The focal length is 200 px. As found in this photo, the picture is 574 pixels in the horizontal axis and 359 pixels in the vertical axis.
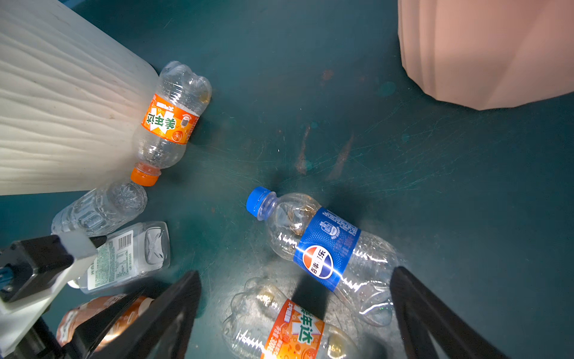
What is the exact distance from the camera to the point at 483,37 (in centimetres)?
10.4

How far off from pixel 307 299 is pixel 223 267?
0.112 m

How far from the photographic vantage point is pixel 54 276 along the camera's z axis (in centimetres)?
18.0

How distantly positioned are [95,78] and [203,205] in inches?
7.18

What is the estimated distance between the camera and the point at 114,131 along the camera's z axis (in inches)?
9.92

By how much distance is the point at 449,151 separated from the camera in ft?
0.638

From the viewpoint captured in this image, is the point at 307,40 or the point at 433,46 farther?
the point at 307,40

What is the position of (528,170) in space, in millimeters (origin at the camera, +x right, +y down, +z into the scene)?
(207, 6, 174)

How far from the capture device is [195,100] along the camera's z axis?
0.863ft

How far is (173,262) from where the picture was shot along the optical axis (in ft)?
0.935

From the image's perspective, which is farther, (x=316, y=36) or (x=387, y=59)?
(x=316, y=36)

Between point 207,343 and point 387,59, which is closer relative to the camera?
point 387,59

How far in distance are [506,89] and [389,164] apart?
98 mm

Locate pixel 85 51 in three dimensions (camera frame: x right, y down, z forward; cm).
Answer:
(-22.7, -11.7, 22.4)

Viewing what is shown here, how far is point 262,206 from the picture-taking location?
208 mm

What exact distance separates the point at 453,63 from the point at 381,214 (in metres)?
0.133

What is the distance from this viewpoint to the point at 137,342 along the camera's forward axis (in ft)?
0.199
